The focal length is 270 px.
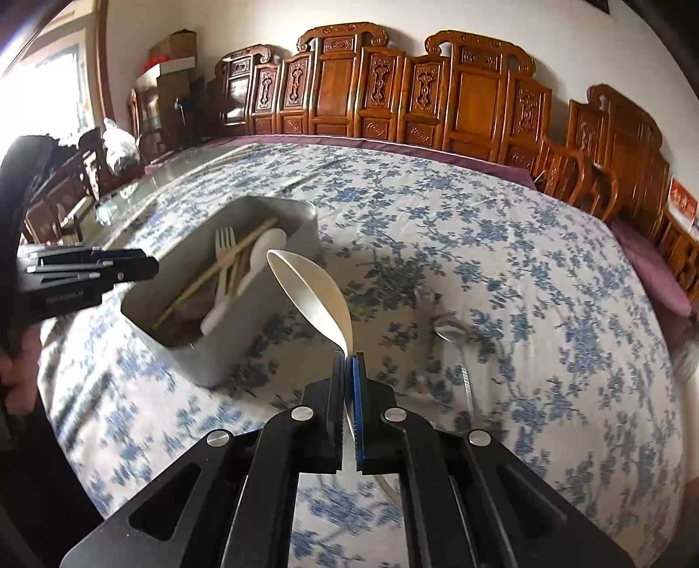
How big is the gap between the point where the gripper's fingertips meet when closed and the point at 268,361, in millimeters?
103

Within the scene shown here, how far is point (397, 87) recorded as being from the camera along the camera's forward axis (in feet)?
3.20

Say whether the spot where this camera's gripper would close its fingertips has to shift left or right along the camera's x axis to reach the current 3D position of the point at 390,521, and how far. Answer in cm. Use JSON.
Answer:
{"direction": "right", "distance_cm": 2.6}

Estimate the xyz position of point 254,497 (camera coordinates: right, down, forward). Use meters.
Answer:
(-0.020, 0.044, 0.044)

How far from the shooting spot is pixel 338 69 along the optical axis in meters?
1.02

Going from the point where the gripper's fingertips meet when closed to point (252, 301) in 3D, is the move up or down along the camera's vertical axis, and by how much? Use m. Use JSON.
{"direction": "up", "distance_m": 0.032}

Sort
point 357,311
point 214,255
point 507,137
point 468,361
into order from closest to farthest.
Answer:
point 468,361
point 357,311
point 214,255
point 507,137

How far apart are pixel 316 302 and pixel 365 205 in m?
0.29

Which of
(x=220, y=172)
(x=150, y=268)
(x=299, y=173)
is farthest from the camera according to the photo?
(x=220, y=172)

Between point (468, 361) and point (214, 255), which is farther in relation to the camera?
point (214, 255)

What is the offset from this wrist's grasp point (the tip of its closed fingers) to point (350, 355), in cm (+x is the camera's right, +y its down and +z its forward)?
(0.0, -0.9, -0.9)

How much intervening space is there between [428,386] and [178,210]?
496 millimetres

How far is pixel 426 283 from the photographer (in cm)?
27.1

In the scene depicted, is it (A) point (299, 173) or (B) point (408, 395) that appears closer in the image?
(B) point (408, 395)

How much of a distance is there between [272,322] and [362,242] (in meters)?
0.15

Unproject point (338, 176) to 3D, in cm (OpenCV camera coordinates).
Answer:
(-1.7, -22.5, 47.7)

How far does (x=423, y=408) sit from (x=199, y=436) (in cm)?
16.7

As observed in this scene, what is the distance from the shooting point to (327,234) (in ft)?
1.09

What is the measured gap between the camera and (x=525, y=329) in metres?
0.23

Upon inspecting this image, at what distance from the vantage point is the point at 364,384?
9.7cm

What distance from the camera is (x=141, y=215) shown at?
0.41 metres

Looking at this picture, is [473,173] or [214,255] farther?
[473,173]

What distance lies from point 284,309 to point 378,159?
0.47 metres

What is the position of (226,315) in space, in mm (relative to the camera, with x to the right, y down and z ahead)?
(-84, 14, 173)

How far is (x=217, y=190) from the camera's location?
1.519 ft

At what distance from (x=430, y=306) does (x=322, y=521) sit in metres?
0.20

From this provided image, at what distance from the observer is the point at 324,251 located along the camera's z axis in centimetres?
30.9
